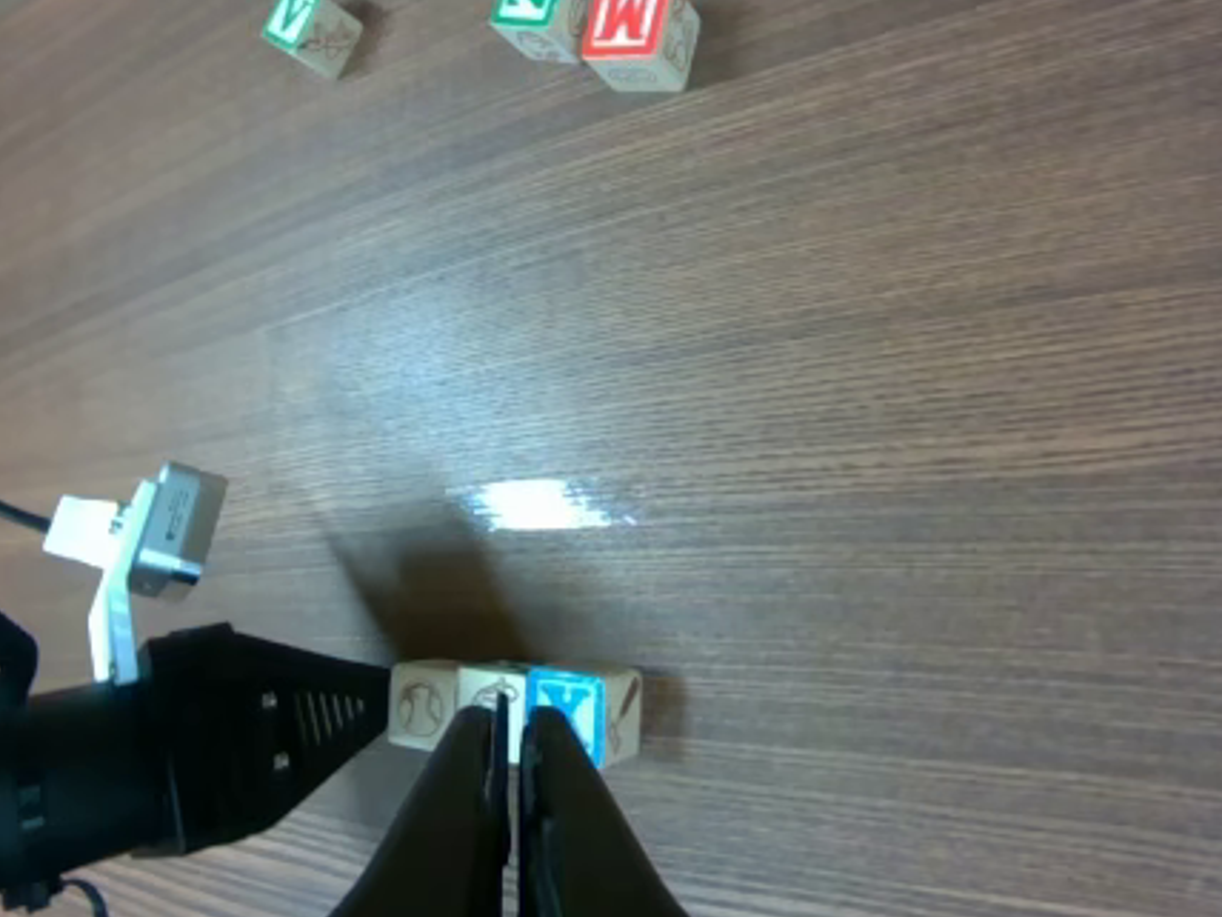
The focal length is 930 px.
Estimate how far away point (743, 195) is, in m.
0.330
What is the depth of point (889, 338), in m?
0.297
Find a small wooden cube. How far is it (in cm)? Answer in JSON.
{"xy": [312, 29], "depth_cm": 43.1}
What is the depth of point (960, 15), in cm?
29.9
